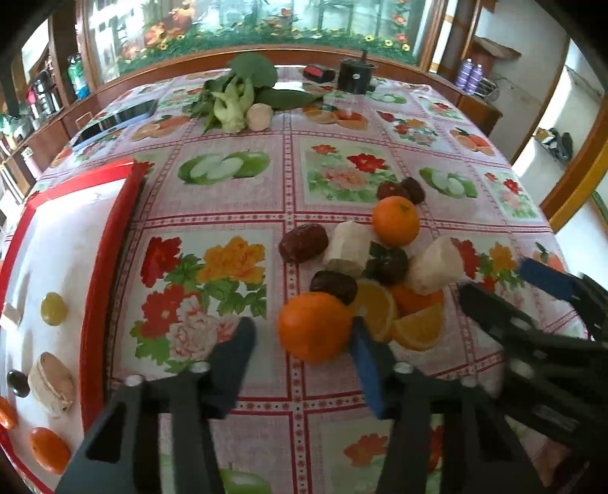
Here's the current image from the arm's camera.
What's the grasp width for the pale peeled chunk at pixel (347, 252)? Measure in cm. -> 2.4cm
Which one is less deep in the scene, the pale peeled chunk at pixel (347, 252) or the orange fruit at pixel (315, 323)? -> the orange fruit
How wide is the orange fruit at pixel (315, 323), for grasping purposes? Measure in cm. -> 3.6cm
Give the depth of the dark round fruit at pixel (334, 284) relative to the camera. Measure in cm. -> 12.7cm
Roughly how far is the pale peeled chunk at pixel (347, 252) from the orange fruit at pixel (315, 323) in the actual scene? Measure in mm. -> 45mm
